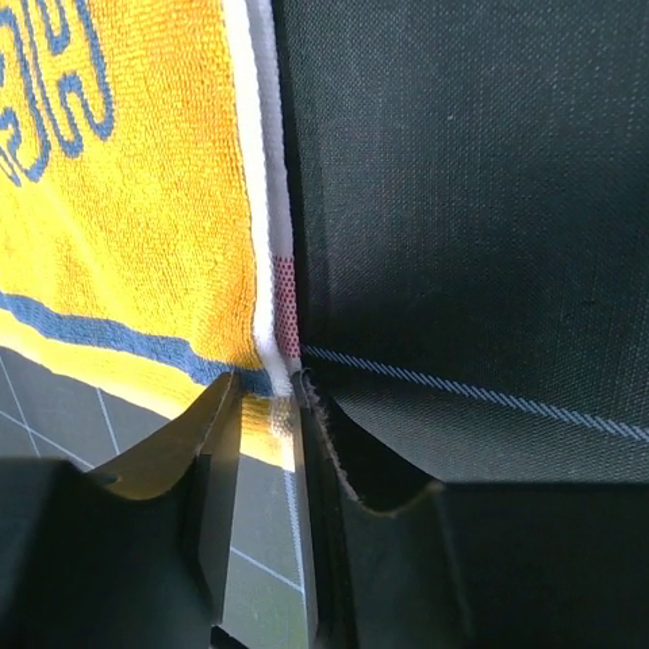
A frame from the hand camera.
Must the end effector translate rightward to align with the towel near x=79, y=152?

no

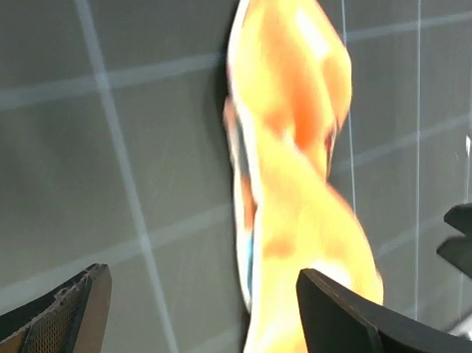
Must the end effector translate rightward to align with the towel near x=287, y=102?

yes

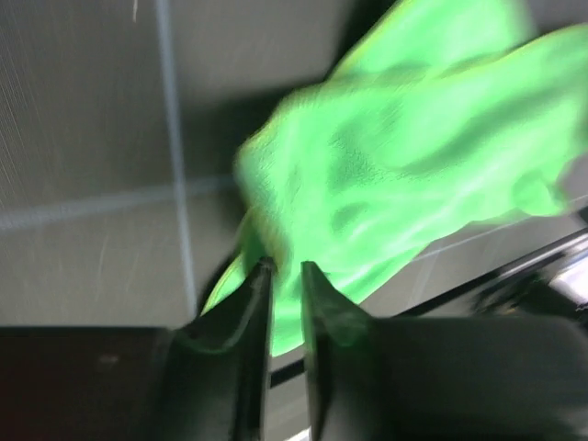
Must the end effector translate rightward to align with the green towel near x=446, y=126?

yes

